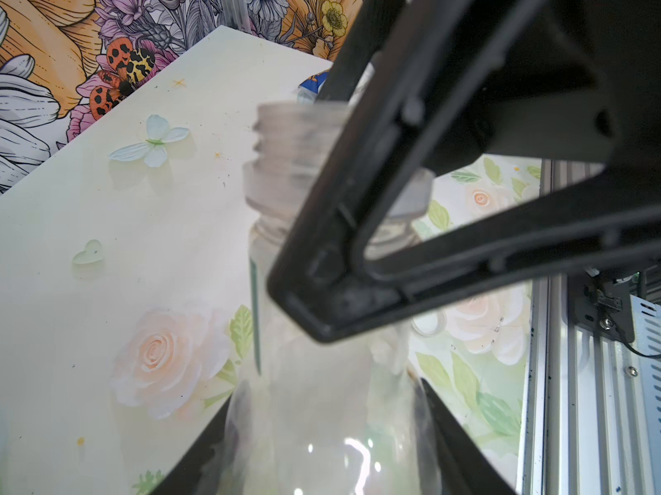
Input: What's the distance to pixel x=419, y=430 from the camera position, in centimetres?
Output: Roughly 7.9 centimetres.
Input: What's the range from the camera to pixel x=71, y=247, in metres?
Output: 0.363 metres.
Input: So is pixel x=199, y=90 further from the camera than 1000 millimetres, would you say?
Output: No
